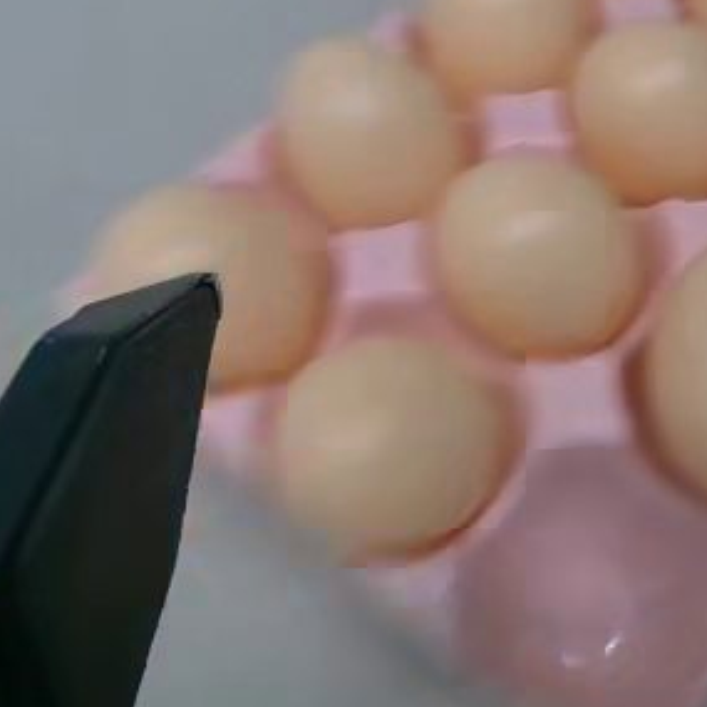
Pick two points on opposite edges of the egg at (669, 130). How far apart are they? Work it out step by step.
True span ≈ 3.5 cm
Endpoints: (656, 23), (677, 196)
Apparent span = √((677 − 656)² + (196 − 23)²) = 174 px
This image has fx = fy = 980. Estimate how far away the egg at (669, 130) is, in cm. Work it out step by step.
Distance from the camera = focal length × true span ÷ apparent span = 980 × 3.5 ÷ 174 = 19.7 cm
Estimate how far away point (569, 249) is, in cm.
17.1
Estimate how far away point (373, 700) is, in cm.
16.2
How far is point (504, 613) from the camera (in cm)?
15.2
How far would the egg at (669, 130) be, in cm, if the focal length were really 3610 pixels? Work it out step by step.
Distance from the camera = focal length × true span ÷ apparent span = 3610 × 3.5 ÷ 174 = 72.6 cm
